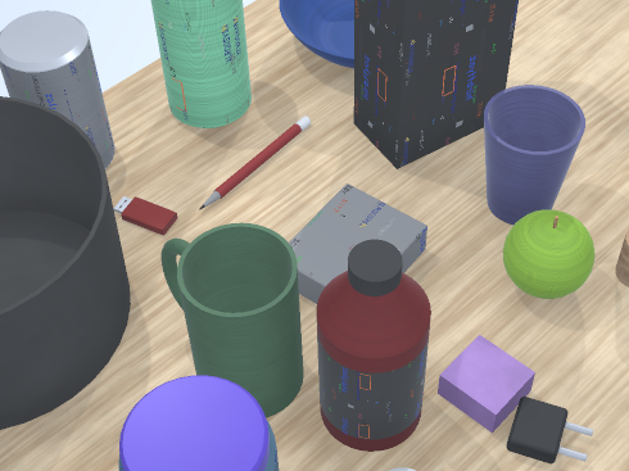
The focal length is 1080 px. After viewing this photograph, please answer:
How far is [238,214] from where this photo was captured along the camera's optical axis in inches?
32.26

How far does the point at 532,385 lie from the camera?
0.707 meters

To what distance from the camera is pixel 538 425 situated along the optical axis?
0.679 meters

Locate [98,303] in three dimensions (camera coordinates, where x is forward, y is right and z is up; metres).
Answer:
(0.692, -0.138, -0.043)

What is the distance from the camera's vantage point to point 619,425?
0.694 meters

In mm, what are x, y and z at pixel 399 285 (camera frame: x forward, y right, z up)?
(603, 48, -28)

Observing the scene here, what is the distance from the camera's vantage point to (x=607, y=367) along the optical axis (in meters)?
0.722

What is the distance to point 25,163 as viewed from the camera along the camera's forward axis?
2.568 feet

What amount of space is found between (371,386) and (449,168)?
26.9 cm

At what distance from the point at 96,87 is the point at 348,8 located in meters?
0.272

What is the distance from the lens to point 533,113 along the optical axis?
2.596ft

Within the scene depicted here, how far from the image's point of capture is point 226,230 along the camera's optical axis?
0.661 meters

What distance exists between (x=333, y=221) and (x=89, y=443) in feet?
0.749

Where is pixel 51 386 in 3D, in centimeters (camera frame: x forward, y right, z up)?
(69.5, -16.8, -9.7)

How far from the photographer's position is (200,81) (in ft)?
2.740

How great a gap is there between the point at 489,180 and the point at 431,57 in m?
0.099
